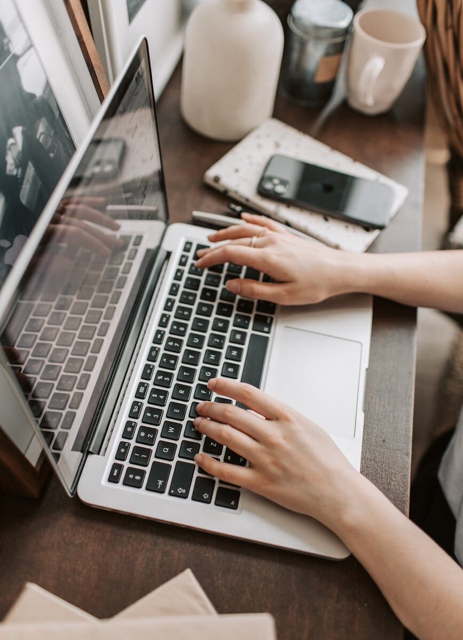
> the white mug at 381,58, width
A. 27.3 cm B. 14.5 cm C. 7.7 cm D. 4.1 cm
C. 7.7 cm
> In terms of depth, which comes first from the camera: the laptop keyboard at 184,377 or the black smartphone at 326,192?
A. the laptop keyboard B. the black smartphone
A. the laptop keyboard
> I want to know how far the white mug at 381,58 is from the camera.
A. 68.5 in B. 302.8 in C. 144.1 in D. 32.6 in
D. 32.6 in
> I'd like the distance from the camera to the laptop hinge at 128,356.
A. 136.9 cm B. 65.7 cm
B. 65.7 cm
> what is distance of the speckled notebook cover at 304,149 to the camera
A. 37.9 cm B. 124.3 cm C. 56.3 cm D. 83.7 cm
D. 83.7 cm
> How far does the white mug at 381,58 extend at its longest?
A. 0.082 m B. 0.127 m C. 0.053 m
B. 0.127 m
